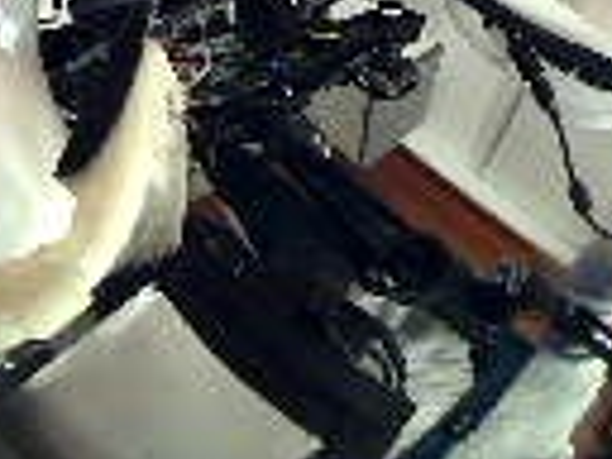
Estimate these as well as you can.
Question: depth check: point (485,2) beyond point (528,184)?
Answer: no

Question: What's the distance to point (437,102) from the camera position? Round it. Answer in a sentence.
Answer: By my estimate, point (437,102) is 1.5 m from the camera.

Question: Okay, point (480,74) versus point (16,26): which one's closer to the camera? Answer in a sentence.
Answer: In the comparison between point (480,74) and point (16,26), the closer to the camera is point (16,26).

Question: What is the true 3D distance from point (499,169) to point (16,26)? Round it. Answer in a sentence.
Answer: Measured point to point, point (499,169) and point (16,26) are 1.7 m apart.

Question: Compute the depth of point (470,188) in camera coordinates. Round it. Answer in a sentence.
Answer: The camera depth at point (470,188) is 1.5 m.

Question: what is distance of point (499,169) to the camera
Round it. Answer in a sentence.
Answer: From the viewpoint of this photo, point (499,169) is 1.5 m away.

